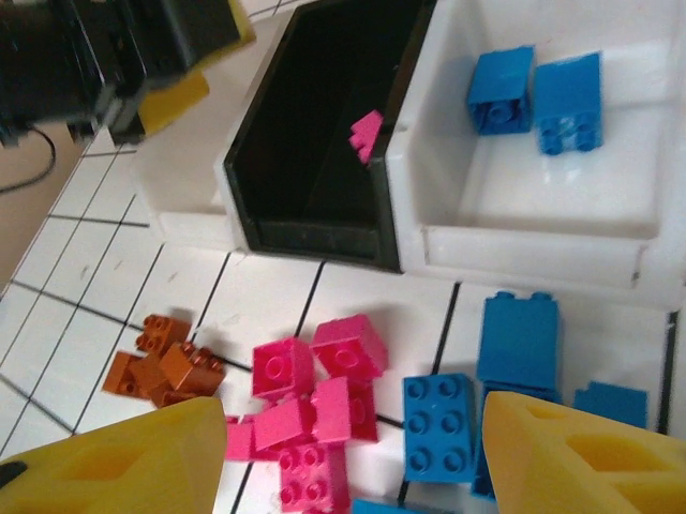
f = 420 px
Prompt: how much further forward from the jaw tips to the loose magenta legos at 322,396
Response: Around 0.099 m forward.

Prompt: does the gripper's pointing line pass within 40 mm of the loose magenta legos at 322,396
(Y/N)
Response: N

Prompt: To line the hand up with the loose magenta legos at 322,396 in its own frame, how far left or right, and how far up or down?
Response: You'd move 0.013 m left and 0.090 m down.

